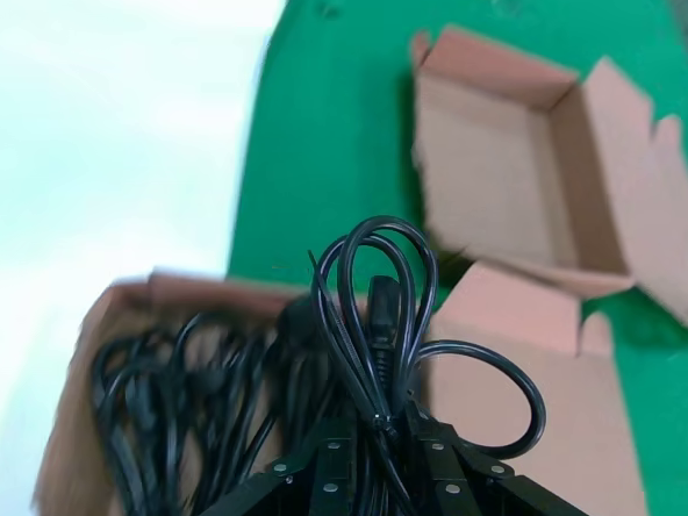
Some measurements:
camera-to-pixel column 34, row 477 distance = 256 mm
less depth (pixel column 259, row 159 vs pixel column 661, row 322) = pixel column 259, row 159
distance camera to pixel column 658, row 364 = 445 mm
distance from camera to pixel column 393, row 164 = 431 mm
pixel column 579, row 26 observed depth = 648 mm
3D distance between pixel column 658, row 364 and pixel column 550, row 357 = 157 mm
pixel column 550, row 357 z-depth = 378 mm
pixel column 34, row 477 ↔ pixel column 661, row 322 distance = 553 mm
